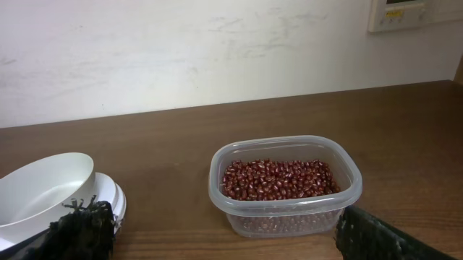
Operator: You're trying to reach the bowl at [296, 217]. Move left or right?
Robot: right
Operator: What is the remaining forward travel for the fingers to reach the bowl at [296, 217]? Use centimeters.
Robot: Roughly 10.9cm.
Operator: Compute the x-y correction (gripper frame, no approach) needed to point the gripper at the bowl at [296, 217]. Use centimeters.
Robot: Right: 6.8cm / down: 10.9cm.
